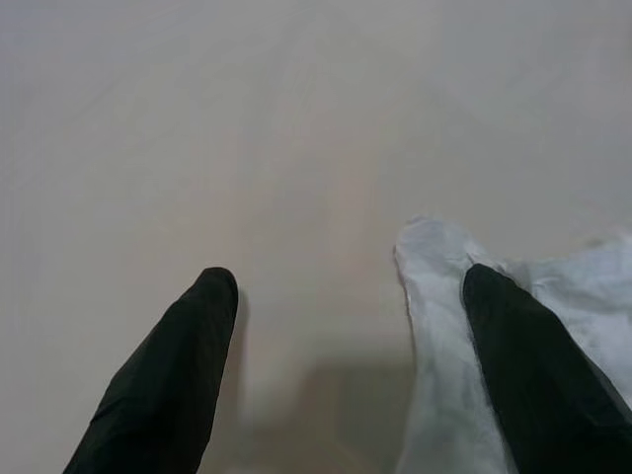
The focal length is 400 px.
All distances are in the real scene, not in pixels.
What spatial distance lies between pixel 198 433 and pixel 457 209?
3.78 inches

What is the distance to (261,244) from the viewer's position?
12.5 centimetres

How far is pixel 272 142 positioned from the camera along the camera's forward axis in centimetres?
14.6

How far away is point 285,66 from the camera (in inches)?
6.44

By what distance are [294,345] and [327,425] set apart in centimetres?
2.2

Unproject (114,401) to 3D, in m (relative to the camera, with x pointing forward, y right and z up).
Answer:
(0.062, -0.032, -0.026)

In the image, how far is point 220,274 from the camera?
107mm

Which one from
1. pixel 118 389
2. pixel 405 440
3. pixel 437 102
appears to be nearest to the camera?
pixel 118 389

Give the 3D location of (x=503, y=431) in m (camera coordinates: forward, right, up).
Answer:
(0.079, 0.036, -0.038)

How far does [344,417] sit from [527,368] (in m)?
0.049

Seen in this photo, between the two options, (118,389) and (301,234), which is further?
(301,234)

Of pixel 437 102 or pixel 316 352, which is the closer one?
pixel 316 352

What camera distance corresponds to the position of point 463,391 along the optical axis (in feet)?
0.286

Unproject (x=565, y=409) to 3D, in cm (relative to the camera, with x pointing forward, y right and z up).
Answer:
(6.1, 3.7, -2.6)

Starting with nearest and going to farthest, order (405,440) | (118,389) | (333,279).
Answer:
(118,389) → (405,440) → (333,279)

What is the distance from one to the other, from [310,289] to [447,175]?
0.058 meters

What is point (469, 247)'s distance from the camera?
4.28 inches

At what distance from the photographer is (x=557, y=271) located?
9.7cm

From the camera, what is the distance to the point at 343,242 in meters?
0.124

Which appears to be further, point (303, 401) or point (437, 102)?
point (437, 102)

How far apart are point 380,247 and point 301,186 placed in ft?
0.111

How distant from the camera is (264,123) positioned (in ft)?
0.497
